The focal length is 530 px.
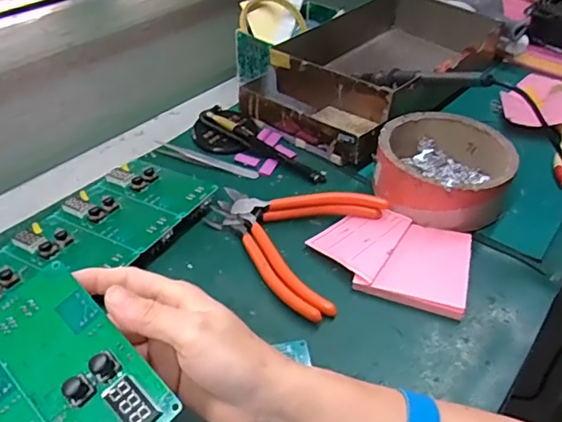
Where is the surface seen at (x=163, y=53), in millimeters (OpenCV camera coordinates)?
(-166, -222, 744)

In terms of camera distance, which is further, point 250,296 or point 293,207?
point 293,207

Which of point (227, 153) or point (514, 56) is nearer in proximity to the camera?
point (227, 153)

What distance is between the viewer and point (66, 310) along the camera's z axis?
0.270 metres

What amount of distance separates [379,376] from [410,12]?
52.8 cm

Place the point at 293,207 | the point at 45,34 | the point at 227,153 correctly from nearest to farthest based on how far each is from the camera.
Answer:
the point at 293,207 < the point at 227,153 < the point at 45,34

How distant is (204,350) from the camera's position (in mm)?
252

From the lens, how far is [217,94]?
2.071 ft

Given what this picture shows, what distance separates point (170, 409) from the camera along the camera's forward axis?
0.248 meters

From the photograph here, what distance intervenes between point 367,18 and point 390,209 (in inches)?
13.96

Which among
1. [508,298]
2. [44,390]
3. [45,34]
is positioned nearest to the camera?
[44,390]

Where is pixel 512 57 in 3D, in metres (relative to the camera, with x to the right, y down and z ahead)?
(0.310, -0.206, 0.692)

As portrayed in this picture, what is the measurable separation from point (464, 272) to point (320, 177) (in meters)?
0.166

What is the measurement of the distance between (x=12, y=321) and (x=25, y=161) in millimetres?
326

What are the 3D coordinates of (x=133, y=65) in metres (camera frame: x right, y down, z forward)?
(-0.200, -0.197, 0.720)

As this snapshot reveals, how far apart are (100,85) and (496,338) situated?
55.1 centimetres

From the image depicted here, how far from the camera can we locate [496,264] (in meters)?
0.437

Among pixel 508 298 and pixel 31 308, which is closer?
pixel 31 308

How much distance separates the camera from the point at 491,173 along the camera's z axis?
0.503m

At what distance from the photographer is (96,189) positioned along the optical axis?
476 mm

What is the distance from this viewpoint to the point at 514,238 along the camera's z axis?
45.7 centimetres

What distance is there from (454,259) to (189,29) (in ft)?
1.805

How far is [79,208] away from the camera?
1.492 feet
